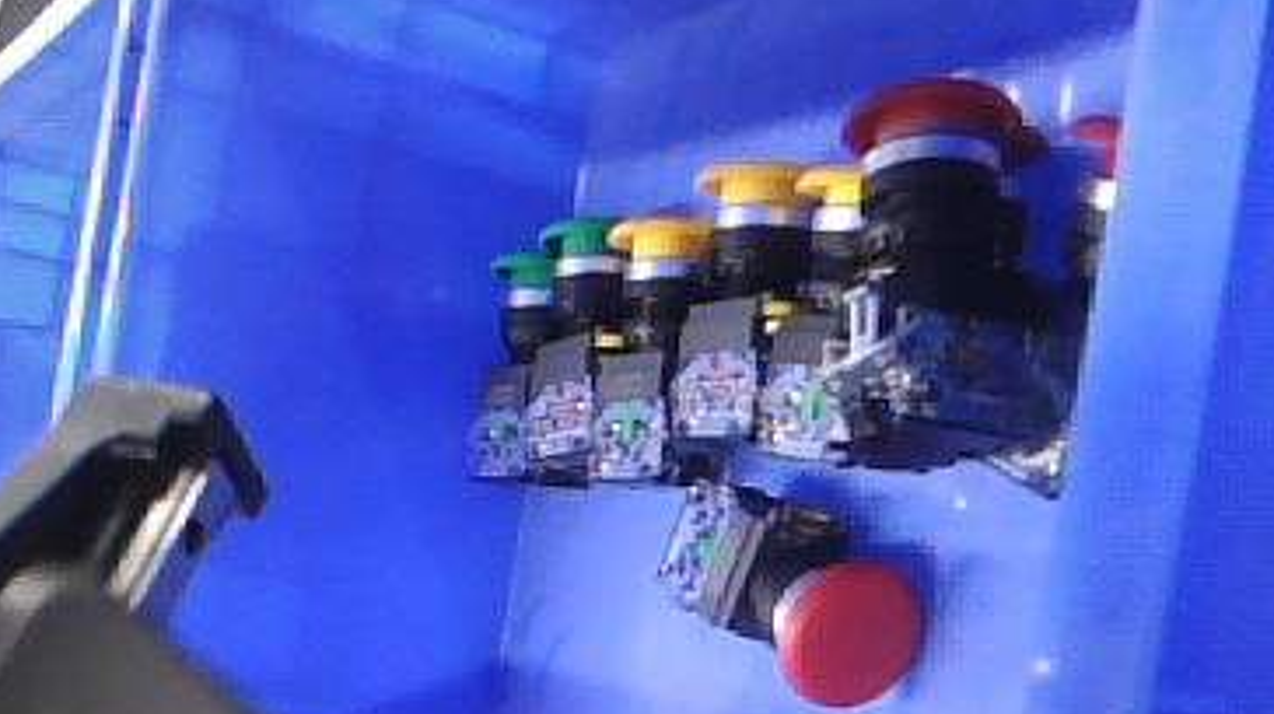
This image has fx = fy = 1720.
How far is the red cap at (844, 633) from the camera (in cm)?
41.0
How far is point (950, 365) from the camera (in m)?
0.40
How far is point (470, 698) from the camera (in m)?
0.61
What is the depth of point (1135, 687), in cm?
16.8
